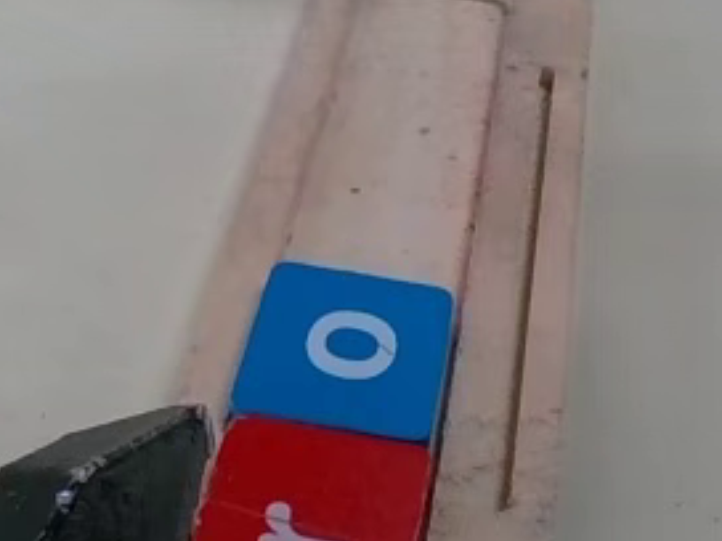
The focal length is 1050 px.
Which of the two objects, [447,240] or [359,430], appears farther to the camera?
[447,240]

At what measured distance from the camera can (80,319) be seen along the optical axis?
7.17 inches

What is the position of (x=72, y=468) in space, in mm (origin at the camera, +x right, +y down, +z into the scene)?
(-20, 14, 76)

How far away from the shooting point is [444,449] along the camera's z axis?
0.529 feet

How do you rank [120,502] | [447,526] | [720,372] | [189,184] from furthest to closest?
[189,184] → [720,372] → [447,526] → [120,502]

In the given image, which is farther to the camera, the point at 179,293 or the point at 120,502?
the point at 179,293

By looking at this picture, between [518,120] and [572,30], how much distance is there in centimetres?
3.4

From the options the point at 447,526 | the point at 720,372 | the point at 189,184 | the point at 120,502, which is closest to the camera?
the point at 120,502

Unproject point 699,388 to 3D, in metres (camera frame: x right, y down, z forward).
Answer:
(0.058, 0.020, 0.176)

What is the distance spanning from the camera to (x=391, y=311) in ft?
0.569

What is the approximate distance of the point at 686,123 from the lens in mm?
221

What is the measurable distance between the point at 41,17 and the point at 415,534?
0.474ft

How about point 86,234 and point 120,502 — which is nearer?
point 120,502

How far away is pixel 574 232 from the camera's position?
0.193 metres

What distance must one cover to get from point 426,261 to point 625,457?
49 mm

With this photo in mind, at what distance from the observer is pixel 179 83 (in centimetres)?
22.1

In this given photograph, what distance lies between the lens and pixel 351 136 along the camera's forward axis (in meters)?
0.207

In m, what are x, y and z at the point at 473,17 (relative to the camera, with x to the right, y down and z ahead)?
(0.025, -0.055, 0.234)

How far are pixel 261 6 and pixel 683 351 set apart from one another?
12.1cm

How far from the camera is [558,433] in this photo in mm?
165

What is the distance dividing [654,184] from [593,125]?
19 mm

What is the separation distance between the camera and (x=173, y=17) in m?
0.235

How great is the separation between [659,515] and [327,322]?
62mm
